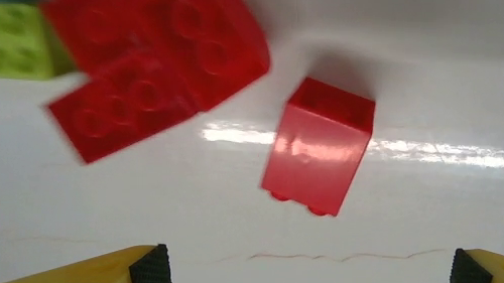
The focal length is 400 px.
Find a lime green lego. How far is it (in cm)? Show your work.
Location: (23, 48)
Opposite edges: (29, 4), (29, 79)
Size in the image = 79 - 4 = 75 px
Real size ≈ 3.1 cm
Distance = focal length · real size / size in the image = 400 · 3.1 / 75 = 16.5 cm
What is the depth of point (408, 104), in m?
0.160
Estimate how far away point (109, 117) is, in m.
0.165
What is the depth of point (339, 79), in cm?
16.2
